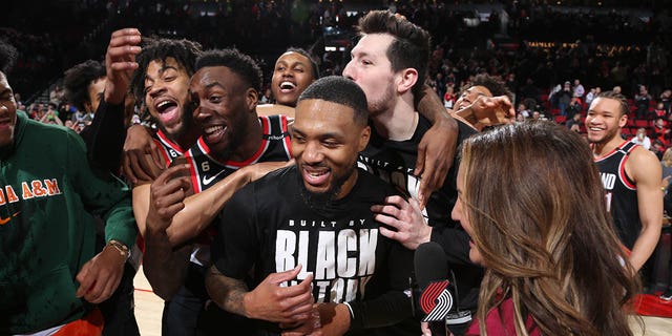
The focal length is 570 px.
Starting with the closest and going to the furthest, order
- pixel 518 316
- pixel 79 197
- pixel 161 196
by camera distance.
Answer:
pixel 518 316 → pixel 161 196 → pixel 79 197

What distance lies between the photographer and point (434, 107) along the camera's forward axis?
9.06 ft

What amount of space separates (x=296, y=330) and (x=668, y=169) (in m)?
8.06

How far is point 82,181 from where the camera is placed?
2225 millimetres

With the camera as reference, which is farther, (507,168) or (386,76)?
(386,76)

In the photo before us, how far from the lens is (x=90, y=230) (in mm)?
2293

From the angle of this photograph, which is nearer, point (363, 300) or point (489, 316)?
point (489, 316)

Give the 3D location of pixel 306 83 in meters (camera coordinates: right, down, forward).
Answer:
(-0.19, -0.55, 3.73)

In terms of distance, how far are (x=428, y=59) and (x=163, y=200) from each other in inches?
63.1

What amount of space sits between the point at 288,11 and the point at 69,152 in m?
19.2

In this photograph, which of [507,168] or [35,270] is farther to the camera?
[35,270]

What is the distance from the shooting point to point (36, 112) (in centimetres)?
1458

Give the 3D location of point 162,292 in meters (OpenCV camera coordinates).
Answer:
(-0.68, 0.49, 2.24)

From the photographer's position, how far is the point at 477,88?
4.08 metres

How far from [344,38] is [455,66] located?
357 centimetres

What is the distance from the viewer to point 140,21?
65.2 ft

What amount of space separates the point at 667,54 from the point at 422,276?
65.0ft

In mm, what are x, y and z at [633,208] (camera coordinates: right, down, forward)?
(2251, 306, 4344)

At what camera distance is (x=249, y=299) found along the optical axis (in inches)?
74.6

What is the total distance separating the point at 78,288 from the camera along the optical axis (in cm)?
217

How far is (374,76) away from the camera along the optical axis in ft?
8.54

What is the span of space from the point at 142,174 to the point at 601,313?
1.75m

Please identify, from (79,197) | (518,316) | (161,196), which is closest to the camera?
(518,316)
